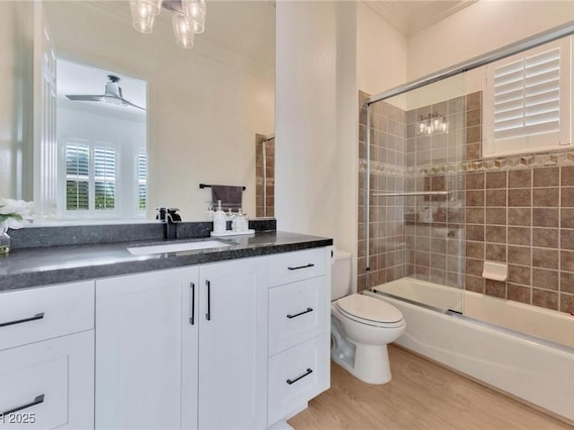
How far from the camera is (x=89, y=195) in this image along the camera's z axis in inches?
53.0

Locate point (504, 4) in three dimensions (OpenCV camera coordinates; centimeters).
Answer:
(172, -166, 212)

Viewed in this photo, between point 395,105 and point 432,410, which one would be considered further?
point 395,105

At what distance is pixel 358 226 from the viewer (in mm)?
2359

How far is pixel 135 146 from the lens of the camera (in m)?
1.46

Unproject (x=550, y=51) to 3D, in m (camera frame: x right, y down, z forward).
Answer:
(1.89, -1.17, 1.91)

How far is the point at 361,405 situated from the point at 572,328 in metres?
1.55

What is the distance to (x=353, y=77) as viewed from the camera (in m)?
2.31

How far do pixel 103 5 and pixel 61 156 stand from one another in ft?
2.53

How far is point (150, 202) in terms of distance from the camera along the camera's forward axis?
1.48 m

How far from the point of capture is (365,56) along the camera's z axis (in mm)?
2355

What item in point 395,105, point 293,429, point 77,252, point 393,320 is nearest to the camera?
point 77,252

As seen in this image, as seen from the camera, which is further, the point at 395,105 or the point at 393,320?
the point at 395,105

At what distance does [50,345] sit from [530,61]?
3144 mm

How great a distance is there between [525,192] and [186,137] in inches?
96.6

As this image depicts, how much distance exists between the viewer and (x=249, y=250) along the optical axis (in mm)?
1162

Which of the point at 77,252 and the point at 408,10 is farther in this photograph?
the point at 408,10

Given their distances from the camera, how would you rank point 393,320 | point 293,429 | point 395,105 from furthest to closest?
point 395,105 → point 393,320 → point 293,429

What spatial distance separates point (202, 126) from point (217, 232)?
635 millimetres

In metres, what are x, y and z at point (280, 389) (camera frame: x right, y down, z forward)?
(-0.03, 0.80, 1.28)

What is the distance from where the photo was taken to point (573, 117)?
71.7 inches

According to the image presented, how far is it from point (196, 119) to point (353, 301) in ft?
5.06

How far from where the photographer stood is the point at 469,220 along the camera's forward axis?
2367 mm
